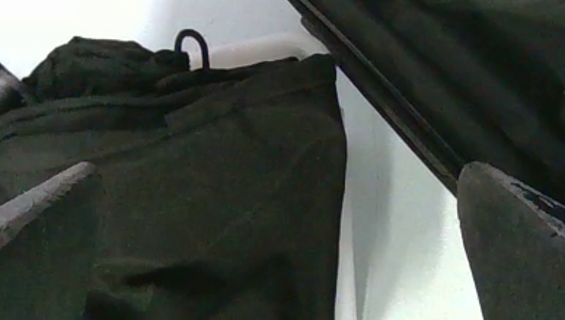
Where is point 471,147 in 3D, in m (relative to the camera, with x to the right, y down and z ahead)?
(0.109, -0.008, 0.364)

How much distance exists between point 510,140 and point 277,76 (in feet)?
0.484

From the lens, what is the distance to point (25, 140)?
1.330 feet

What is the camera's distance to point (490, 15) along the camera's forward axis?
0.430m

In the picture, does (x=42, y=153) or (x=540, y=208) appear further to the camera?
(x=42, y=153)

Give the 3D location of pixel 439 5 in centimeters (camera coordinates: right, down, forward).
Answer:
(11.4, -11.4, 44.9)

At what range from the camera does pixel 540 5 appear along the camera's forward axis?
1.364ft

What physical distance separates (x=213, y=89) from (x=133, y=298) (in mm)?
142

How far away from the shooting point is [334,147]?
0.366m

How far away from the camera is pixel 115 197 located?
39.3 cm

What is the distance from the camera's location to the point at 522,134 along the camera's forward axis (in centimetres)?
38.7

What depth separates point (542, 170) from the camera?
1.236ft

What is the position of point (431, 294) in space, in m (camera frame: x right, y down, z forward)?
(0.103, 0.092, 0.443)

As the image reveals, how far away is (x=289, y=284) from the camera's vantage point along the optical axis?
36.6 cm

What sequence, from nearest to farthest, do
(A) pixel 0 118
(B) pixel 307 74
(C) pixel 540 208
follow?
(C) pixel 540 208 → (B) pixel 307 74 → (A) pixel 0 118

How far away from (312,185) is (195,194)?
0.237 feet

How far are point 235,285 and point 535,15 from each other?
0.870 feet

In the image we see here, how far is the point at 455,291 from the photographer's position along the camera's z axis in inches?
17.19

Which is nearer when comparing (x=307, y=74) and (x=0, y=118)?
(x=307, y=74)

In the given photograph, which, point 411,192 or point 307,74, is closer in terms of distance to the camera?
point 307,74

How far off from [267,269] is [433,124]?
0.130 metres

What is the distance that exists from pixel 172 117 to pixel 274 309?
12.4 cm

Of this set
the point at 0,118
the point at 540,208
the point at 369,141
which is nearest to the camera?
the point at 540,208
